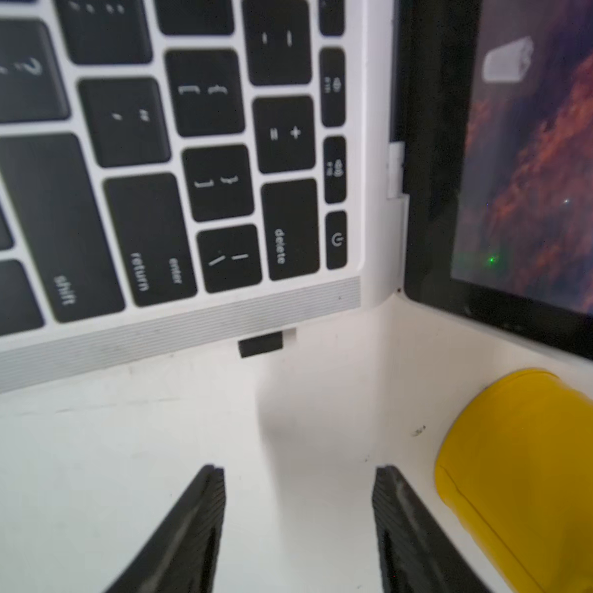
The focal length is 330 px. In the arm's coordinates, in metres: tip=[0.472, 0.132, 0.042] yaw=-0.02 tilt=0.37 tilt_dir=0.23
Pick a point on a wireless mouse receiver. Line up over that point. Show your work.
Wireless mouse receiver: pixel (260, 344)
Going straight down, the gripper lands at: (264, 408)
Offset right in the picture ≈ -0.003 m
Offset up in the picture ≈ 0.027 m
Picture right, in the arm's axes = (cos(yaw), sin(yaw)) = (cos(-0.02), sin(-0.02)) = (1.000, -0.020)
Picture up, in the arm's axes = (-sin(yaw), cos(yaw)) = (0.020, 1.000)
Move = offset right × picture right + offset up × picture up = -0.003 × (1.000, -0.020) + 0.027 × (0.020, 1.000) = (-0.002, 0.027) m
Target = tip + move = (0.472, 0.132) + (-0.002, 0.027) = (0.470, 0.159) m
Distance to move = √((-0.002)² + 0.027²) = 0.027 m
Lined up before moving (within 0.02 m)? 0.027 ≥ 0.02, so no
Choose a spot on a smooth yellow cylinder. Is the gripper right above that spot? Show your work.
Smooth yellow cylinder: pixel (560, 478)
Going straight down, the gripper lands at: (264, 408)
Offset right in the picture ≈ 0.110 m
Offset up in the picture ≈ -0.031 m
Picture right, in the arm's axes = (cos(yaw), sin(yaw)) = (cos(-0.02), sin(-0.02)) = (1.000, -0.020)
Picture up, in the arm's axes = (-sin(yaw), cos(yaw)) = (0.020, 1.000)
Move = offset right × picture right + offset up × picture up = 0.110 × (1.000, -0.020) + (-0.031) × (0.020, 1.000) = (0.109, -0.033) m
Target = tip + move = (0.472, 0.132) + (0.109, -0.033) = (0.581, 0.099) m
Distance to move = √(0.109² + (-0.033)²) = 0.114 m
Lined up (within 0.02 m)? 0.114 ≥ 0.02, so no
